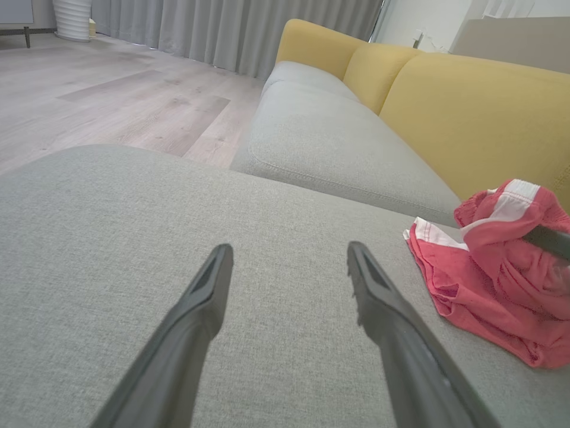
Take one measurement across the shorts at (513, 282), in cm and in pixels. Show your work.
Real size: about 16.6 cm
Edges: (475, 193), (550, 368)
Size in the image = sqrt((550 - 475)^2 + (368 - 193)^2) = 190 px
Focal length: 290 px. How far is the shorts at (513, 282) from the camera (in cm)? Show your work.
Distance = focal length * real size / size in the image = 290 * 16.6 / 190 = 25.3 cm
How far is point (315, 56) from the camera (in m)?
2.560
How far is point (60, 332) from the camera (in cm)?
17.4
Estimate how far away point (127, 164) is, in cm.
37.0
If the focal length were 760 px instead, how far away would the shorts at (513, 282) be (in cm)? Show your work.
Distance = focal length * real size / size in the image = 760 * 16.6 / 190 = 66.4 cm
